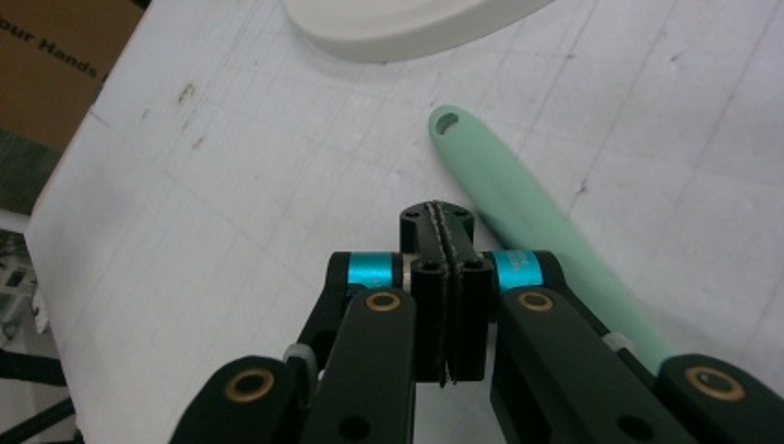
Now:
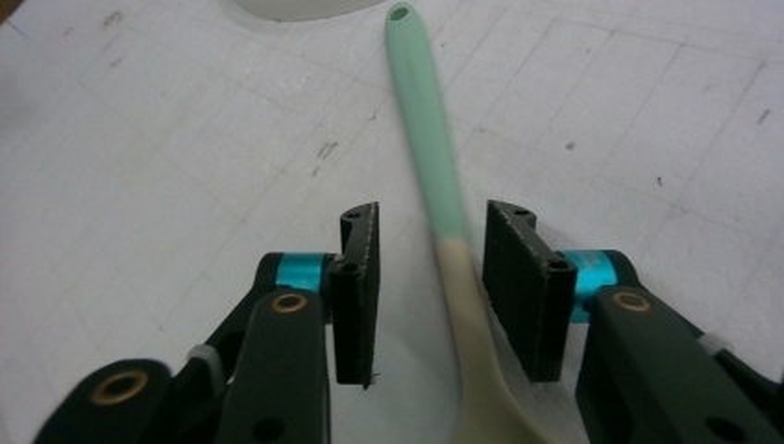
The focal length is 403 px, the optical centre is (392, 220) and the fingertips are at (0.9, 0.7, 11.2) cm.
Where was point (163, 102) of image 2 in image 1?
[259, 187]
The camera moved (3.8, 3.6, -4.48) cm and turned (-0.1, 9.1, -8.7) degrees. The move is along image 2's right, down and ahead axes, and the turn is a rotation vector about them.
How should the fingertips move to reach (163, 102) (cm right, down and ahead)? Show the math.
Match in image 1: (259, 187)
Lens distortion: small
Without the rotation = (259, 187) rotated by (0.1, -9.1, 8.7) degrees = (191, 158)
Parallax in y = 158 - 102 = 56 px
Pixels from centre = 158 - 220 = -62 px
Depth = (focal length * move down - pixels from centre * move ahead) / parallax = (403 * 3.6 - (-62) * (-4.48)) / 56 = (1450.8 - 277.76) / 56 = 1173.04 / 56 = 20.9 cm
Right of the camera = (x - centre x) * depth / focal length = (163 - 392) * 20.9 / 403 = -11.9 cm
Down from the camera = (y - centre y) * depth / focal length = (102 - 220) * 20.9 / 403 = -6.1 cm
From the fingertips = (right, down, depth) - fingertips = (-11.9, -6.1, 20.9) - (0.9, 0.7, 11.2) = (-12.8, -6.8, 9.7) cm
If I closed now, would that point be between the fingertips? no
